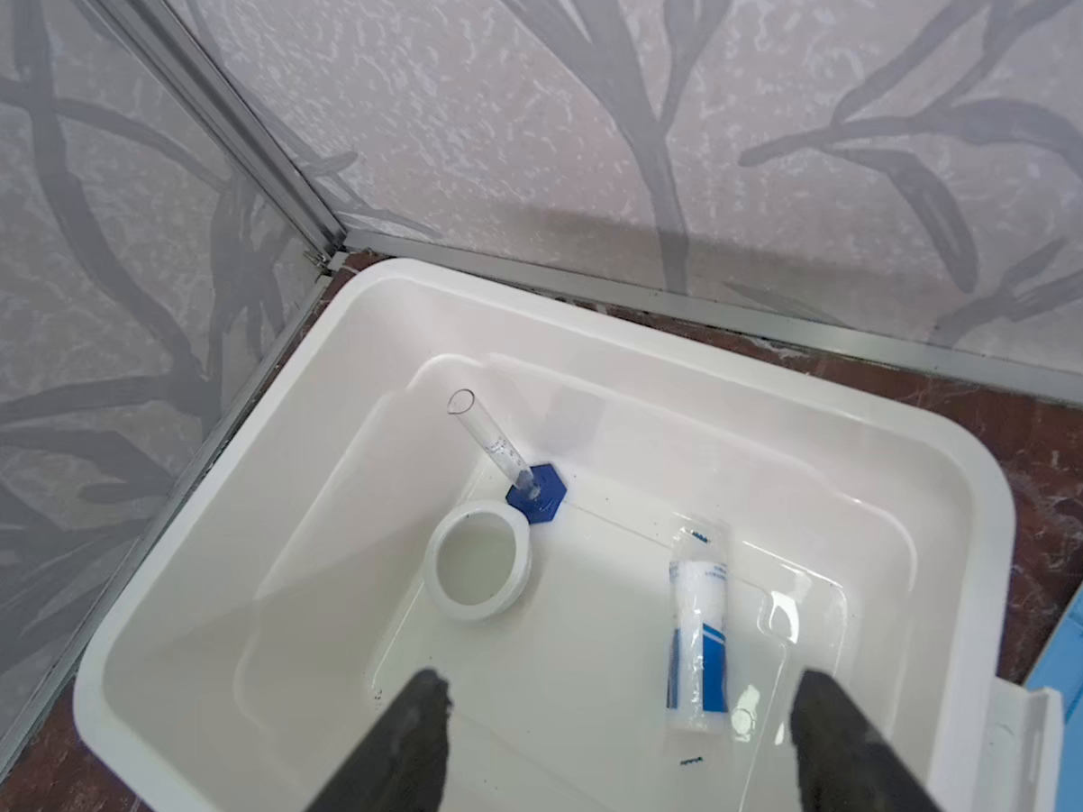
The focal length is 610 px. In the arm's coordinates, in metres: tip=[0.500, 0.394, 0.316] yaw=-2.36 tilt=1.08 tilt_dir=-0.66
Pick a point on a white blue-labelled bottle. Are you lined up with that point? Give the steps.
White blue-labelled bottle: pixel (698, 640)
Where the gripper would land, going straight down: (731, 768)
Error right in the image ≈ -0.009 m
Error up in the image ≈ 0.055 m
Image right, in the arm's axes = (cos(yaw), sin(yaw)) = (cos(-2.36), sin(-2.36)) = (-0.710, -0.704)
Image up, in the arm's axes = (-sin(yaw), cos(yaw)) = (0.704, -0.710)
Move = error right × image right + error up × image up = -0.009 × (-0.710, -0.704) + 0.055 × (0.704, -0.710) = (0.045, -0.033) m
Goal = tip + move = (0.500, 0.394) + (0.045, -0.033) = (0.545, 0.361) m
Length of the move = √(0.045² + (-0.033)²) = 0.056 m
Lined up (within 0.02 m)? 0.056 ≥ 0.02, so no
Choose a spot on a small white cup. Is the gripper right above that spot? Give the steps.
Small white cup: pixel (477, 561)
Where the gripper would land, going straight down: (731, 768)
Error right in the image ≈ -0.147 m
Error up in the image ≈ 0.107 m
Image right, in the arm's axes = (cos(yaw), sin(yaw)) = (cos(-2.36), sin(-2.36)) = (-0.710, -0.704)
Image up, in the arm's axes = (-sin(yaw), cos(yaw)) = (0.704, -0.710)
Move = error right × image right + error up × image up = -0.147 × (-0.710, -0.704) + 0.107 × (0.704, -0.710) = (0.180, 0.028) m
Goal = tip + move = (0.500, 0.394) + (0.180, 0.028) = (0.680, 0.422) m
Length of the move = √(0.180² + 0.028²) = 0.182 m
Lined up (within 0.02 m)? 0.182 ≥ 0.02, so no
